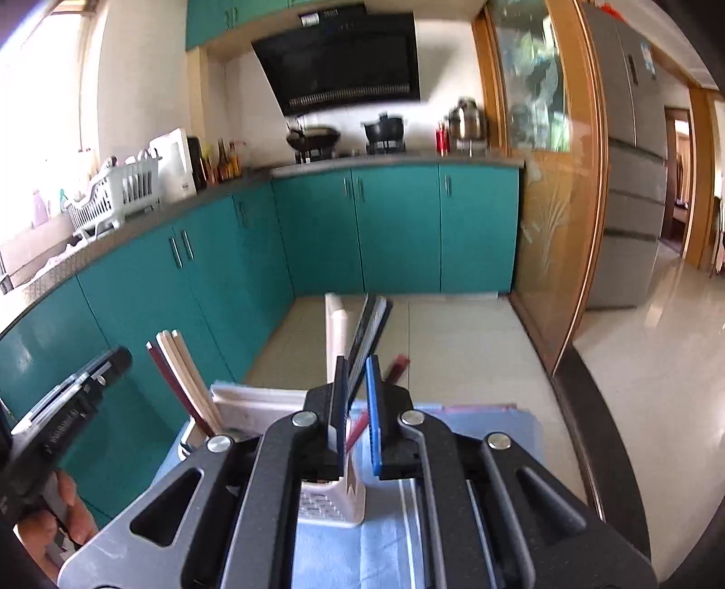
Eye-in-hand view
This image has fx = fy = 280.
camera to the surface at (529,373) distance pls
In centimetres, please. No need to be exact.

about 99 centimetres

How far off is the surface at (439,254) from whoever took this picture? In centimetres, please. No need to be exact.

about 141 centimetres

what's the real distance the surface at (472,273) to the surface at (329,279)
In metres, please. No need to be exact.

about 0.79 metres

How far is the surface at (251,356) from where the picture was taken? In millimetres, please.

about 1154 millimetres

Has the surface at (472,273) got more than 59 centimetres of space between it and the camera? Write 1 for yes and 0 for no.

1

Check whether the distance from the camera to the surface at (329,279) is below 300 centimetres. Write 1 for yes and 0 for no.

1

